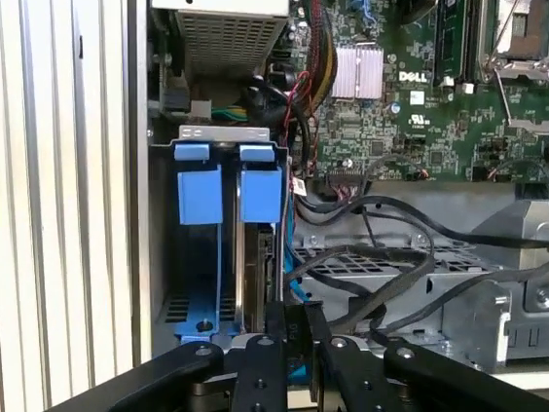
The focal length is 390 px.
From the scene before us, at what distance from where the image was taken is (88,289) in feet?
1.087

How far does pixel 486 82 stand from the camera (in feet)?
1.159

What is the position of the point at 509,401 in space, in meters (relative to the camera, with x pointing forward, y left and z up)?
(0.083, -0.050, -0.041)

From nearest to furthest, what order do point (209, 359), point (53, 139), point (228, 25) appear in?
point (209, 359), point (228, 25), point (53, 139)

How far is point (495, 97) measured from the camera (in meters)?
0.358

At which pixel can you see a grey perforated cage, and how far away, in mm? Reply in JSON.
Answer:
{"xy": [418, 283], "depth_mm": 279}

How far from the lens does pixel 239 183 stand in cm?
19.4

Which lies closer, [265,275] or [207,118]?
[265,275]

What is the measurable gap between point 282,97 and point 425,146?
169 millimetres

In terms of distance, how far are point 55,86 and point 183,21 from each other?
0.619ft

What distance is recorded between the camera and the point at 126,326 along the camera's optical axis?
339 millimetres

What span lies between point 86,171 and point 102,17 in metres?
0.130

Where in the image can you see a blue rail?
(217, 273)

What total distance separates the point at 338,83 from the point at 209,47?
0.443 ft

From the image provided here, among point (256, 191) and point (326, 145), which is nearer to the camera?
point (256, 191)

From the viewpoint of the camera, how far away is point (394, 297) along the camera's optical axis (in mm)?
276

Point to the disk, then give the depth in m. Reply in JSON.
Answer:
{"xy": [260, 279], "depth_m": 0.204}

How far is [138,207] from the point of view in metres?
0.173

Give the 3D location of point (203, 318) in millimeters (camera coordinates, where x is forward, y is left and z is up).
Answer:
(238, 44, -70)

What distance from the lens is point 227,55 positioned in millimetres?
240
